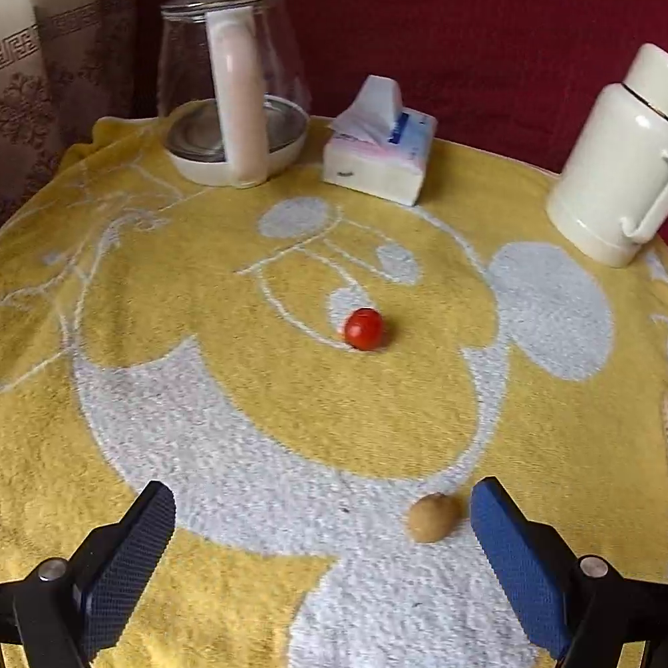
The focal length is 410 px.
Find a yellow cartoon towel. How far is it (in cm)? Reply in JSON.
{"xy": [146, 324], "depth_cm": 27.1}
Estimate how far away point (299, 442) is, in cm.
23.9
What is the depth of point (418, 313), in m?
0.291
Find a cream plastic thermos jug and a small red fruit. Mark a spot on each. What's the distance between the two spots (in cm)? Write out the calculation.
Cream plastic thermos jug: at (631, 162), depth ≈ 26.0 cm
Small red fruit: at (364, 330), depth ≈ 25.9 cm
Difference across the image ≈ 30.8 cm
Depth difference = 26.0 − 25.9 = 0.1 cm
Distance = √(difference across the image² + depth difference²) = √(30.8² + 0.1²) = 30.8 cm
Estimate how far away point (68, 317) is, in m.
0.262
